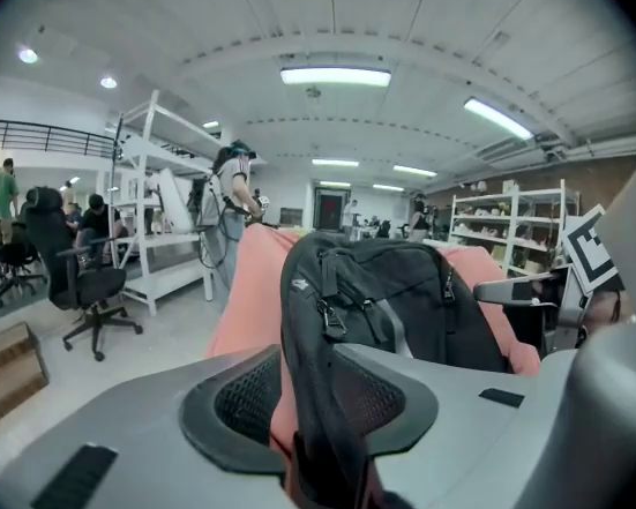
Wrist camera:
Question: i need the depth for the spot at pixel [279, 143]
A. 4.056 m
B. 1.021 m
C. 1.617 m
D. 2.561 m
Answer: A

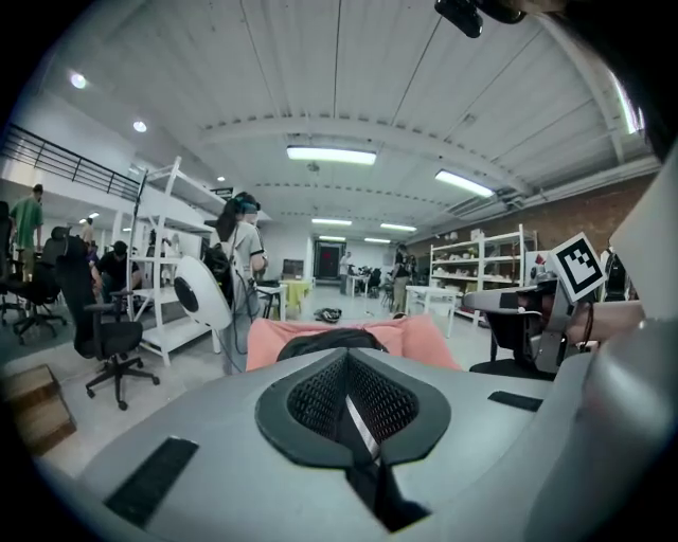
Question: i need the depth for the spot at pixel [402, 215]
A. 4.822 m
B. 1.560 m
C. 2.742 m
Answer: A

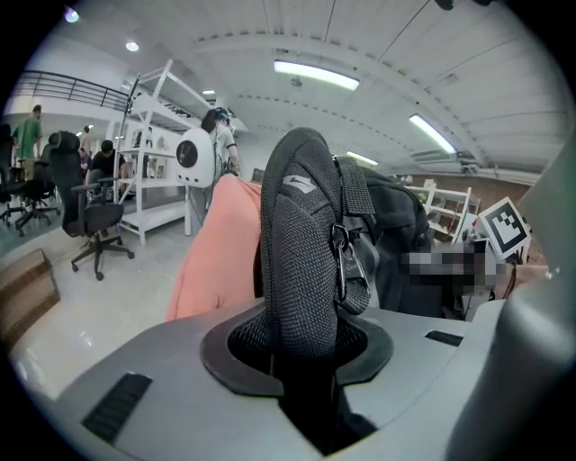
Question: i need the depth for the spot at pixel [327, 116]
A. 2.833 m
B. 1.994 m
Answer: A

